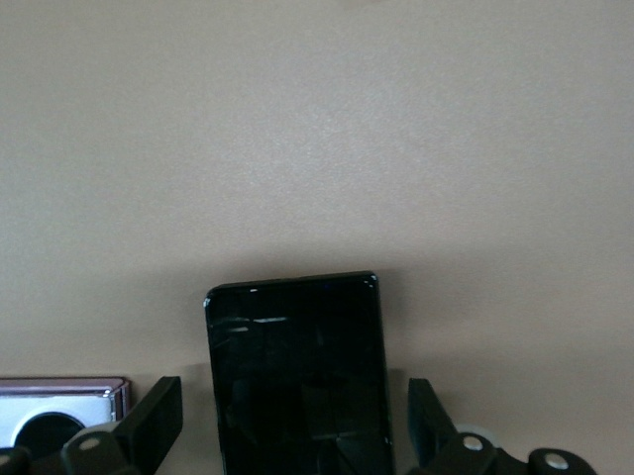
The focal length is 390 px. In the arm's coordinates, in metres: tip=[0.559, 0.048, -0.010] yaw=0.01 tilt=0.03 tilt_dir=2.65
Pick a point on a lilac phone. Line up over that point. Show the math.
Lilac phone: pixel (54, 410)
Going straight down, the gripper lands at: (296, 386)
Offset right in the image ≈ -0.096 m
Offset up in the image ≈ -0.003 m
Image right, in the arm's axes = (cos(yaw), sin(yaw)) = (cos(0.01), sin(0.01)) = (1.000, 0.010)
Image up, in the arm's axes = (-sin(yaw), cos(yaw)) = (-0.010, 1.000)
Move = offset right · image right + offset up · image up = -0.096 · (1.000, 0.010) + (-0.003) · (-0.010, 1.000) = (-0.096, -0.004) m
Target = tip + move = (0.559, 0.048) + (-0.096, -0.004) = (0.463, 0.044) m
Length of the move = √((-0.096)² + (-0.004)²) = 0.096 m
Already lined up (within 0.02 m)? 0.096 ≥ 0.02, so no
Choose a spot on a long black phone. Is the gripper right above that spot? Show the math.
Long black phone: pixel (298, 371)
Going straight down, the gripper lands at: (296, 386)
Offset right in the image ≈ 0.003 m
Offset up in the image ≈ 0.017 m
Image right, in the arm's axes = (cos(yaw), sin(yaw)) = (cos(0.01), sin(0.01)) = (1.000, 0.010)
Image up, in the arm's axes = (-sin(yaw), cos(yaw)) = (-0.010, 1.000)
Move = offset right · image right + offset up · image up = 0.003 · (1.000, 0.010) + 0.017 · (-0.010, 1.000) = (0.003, 0.017) m
Target = tip + move = (0.559, 0.048) + (0.003, 0.017) = (0.562, 0.065) m
Length of the move = √(0.003² + 0.017²) = 0.017 m
Lined up (within 0.02 m)? 0.017 < 0.02, so yes
